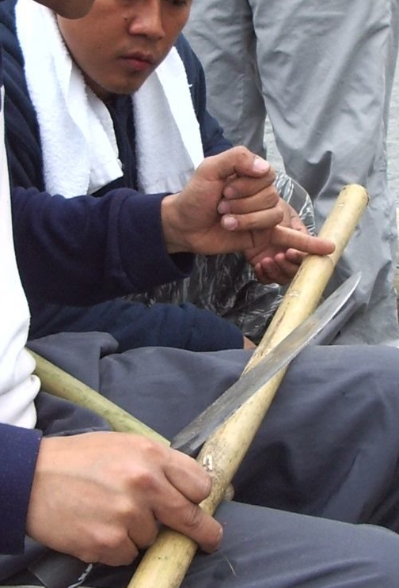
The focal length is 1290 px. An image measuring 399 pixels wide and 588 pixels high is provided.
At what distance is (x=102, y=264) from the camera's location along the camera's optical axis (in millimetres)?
2318

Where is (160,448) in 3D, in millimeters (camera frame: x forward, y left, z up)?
(1561, 47, -185)

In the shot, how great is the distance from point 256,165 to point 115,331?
0.58 m

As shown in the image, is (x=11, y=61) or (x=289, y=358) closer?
(x=289, y=358)

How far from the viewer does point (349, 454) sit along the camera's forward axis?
208 centimetres

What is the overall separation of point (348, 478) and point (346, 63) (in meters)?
1.85

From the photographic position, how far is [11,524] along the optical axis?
1521mm

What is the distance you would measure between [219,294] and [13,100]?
0.75 metres

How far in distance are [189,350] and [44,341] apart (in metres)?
0.31

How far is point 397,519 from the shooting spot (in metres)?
2.13

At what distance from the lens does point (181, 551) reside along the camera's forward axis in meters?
1.57

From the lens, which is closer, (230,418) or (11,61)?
(230,418)

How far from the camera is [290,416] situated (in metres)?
2.07

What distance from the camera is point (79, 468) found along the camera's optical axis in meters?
1.53

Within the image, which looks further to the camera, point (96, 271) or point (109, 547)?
point (96, 271)

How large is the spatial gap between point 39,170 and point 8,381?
83 cm

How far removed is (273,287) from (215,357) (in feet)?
2.55

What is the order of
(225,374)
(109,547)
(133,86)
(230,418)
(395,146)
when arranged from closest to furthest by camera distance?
(109,547), (230,418), (225,374), (133,86), (395,146)

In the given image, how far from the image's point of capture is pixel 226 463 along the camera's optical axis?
1.77 m

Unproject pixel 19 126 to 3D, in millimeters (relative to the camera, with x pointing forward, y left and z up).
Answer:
(2477, 347, 323)

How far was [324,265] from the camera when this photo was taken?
7.72 feet

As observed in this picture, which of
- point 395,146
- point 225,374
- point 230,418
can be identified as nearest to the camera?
point 230,418

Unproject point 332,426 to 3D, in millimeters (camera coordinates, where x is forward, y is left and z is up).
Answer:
(2071, -211, -210)
